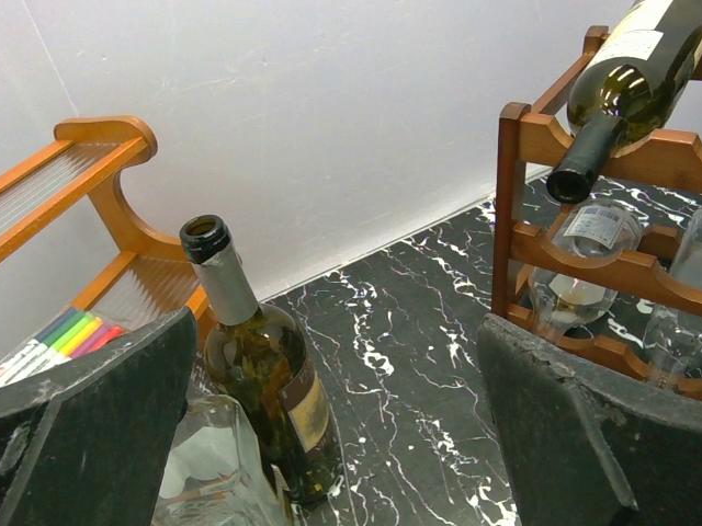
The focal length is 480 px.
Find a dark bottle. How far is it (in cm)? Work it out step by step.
Position in the image: (257, 361)
Edge pixels: (216, 386), (300, 330)
Size in pixels = √((300 - 216)² + (386 - 330)²) = 101 px
Physical size ≈ 7.0 cm
Depth = focal length · physical size / size in pixels = 480 · 7.0 / 101 = 33.3 cm
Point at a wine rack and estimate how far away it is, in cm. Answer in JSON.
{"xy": [669, 161], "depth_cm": 32.8}
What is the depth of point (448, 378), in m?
0.51
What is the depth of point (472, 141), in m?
0.71
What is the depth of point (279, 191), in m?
0.62
